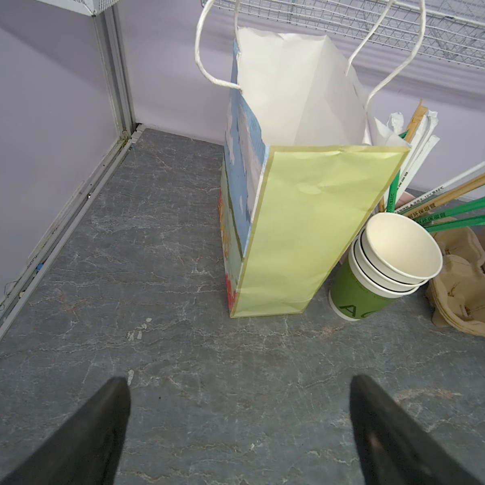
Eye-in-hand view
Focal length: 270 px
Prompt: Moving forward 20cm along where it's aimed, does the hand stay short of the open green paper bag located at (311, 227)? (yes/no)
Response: No

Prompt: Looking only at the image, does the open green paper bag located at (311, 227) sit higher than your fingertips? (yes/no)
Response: Yes.

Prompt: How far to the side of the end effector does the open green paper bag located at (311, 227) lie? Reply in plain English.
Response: For the open green paper bag located at (311, 227): 7.4cm to the right.

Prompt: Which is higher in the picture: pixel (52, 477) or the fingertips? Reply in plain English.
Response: The fingertips are higher in the picture.

